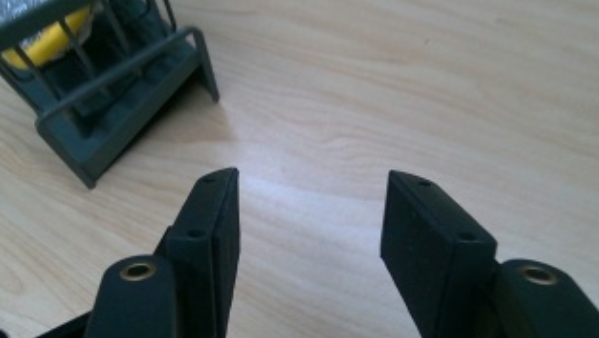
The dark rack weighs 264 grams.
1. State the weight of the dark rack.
The dark rack weighs 264 grams.
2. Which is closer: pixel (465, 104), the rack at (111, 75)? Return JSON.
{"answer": "rack at (111, 75)"}
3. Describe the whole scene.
Two dark gripper jaws reach in from the bottom of the view over a pale surface with wood grain. In the upper left stands a dark rack with bars, holding something yellow and something silvery. The rest of the surface is mostly clear.
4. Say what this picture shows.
A robot gripper's two dark jaws are open above a light wood-grain surface, with a dark barred rack nearby.
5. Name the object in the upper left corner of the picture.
a dark rack with bars
